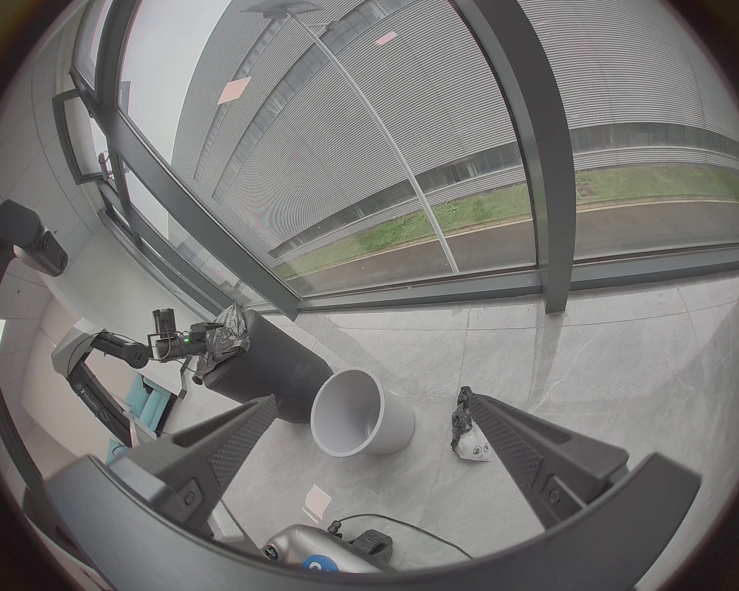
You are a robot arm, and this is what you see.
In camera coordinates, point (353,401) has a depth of 0.594 metres.
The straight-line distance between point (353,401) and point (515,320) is 0.588 metres.
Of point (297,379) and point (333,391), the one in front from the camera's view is point (333,391).
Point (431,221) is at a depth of 0.594 metres.
